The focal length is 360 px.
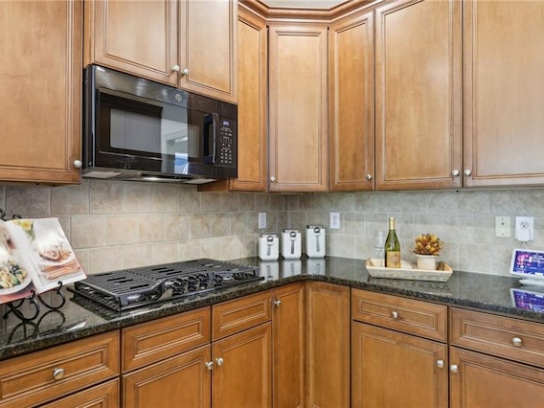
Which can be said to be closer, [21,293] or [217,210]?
[21,293]

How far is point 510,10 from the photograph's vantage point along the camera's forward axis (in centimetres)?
163

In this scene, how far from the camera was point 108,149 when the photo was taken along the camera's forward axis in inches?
58.0

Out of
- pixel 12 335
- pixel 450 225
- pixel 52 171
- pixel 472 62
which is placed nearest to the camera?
pixel 12 335

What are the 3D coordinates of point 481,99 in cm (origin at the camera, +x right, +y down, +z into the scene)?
(101, -50, 171)

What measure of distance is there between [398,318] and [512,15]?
150 cm

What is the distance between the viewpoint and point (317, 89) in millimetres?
2301

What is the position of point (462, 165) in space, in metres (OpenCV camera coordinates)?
(0.95, -0.19, 1.77)

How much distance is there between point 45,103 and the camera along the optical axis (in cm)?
135

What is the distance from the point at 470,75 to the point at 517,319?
1139mm

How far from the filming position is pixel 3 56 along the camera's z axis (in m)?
1.25

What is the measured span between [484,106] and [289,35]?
1238mm

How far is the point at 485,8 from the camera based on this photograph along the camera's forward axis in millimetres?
1696

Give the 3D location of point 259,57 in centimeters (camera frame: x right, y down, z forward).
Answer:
(-8, -91, 221)

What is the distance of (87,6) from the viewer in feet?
4.74

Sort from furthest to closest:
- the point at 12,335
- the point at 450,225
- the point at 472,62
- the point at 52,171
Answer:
the point at 450,225 → the point at 472,62 → the point at 52,171 → the point at 12,335

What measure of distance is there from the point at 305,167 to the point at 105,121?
123 centimetres

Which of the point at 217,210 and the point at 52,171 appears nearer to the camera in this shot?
the point at 52,171

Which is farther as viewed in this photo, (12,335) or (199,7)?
(199,7)

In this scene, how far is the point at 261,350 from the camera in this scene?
1.86 meters

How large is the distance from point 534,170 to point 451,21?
2.77ft

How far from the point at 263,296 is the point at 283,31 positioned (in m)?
1.65

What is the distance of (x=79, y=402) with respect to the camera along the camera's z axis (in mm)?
1177
